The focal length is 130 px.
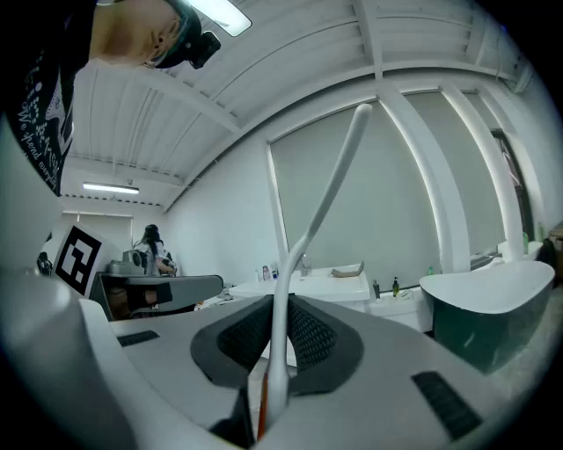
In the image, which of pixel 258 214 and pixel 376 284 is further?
pixel 258 214

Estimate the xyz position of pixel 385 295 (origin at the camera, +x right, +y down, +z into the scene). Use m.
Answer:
(1.003, 0.682, 1.011)

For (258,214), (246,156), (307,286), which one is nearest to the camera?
(307,286)

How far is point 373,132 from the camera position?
3.715 feet

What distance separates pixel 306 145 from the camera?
150.6 centimetres

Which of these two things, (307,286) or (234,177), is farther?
(234,177)

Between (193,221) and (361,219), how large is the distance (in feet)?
9.131

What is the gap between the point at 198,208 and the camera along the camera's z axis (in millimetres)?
2288

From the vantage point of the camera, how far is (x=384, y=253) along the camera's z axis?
3.508ft

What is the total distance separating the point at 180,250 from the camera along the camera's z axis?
2655 mm

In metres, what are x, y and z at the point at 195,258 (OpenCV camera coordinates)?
(-1.670, 0.640, 2.264)

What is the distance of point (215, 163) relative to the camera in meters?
2.112

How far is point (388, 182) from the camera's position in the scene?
1076 millimetres

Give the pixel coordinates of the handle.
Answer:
(303,246)

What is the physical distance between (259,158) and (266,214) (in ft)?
2.477

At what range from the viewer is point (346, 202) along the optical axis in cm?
127.1

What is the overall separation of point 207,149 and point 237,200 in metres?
1.223

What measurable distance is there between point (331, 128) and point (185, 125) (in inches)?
78.79
